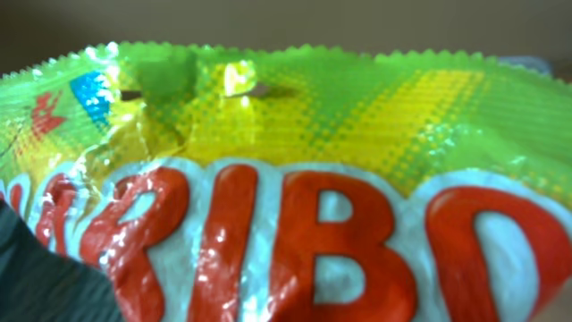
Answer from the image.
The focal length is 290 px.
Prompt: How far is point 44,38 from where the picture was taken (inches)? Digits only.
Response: 23.1

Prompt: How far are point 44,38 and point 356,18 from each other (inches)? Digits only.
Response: 24.5

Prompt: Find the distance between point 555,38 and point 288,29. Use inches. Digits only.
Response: 13.2

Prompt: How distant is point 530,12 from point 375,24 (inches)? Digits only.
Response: 6.5

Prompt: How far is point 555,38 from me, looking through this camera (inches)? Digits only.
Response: 13.0

